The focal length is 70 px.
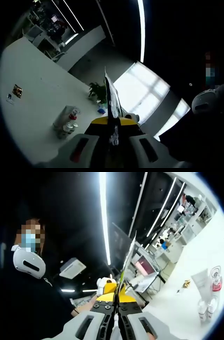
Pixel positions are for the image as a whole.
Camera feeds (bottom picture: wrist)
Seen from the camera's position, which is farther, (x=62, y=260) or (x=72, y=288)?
(x=72, y=288)

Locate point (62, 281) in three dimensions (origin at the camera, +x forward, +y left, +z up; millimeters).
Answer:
(2814, 2625, -1089)

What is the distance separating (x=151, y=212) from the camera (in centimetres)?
327.4

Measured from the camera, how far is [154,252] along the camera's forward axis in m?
3.368

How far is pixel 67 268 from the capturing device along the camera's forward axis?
2217mm

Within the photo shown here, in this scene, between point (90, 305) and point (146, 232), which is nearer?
point (90, 305)

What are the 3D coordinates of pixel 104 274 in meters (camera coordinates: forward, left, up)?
(4.904, 0.799, -1.030)

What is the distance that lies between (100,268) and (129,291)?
116.67 inches

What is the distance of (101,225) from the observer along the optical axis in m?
2.334

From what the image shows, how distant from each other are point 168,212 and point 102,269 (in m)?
6.006

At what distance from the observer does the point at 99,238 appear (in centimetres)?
270.4

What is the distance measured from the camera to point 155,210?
3303mm

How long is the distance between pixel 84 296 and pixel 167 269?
5539 millimetres

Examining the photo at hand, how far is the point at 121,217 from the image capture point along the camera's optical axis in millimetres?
2588

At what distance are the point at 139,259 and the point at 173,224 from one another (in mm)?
4822

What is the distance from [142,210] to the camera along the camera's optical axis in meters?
2.811

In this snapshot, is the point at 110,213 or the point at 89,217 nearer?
the point at 89,217
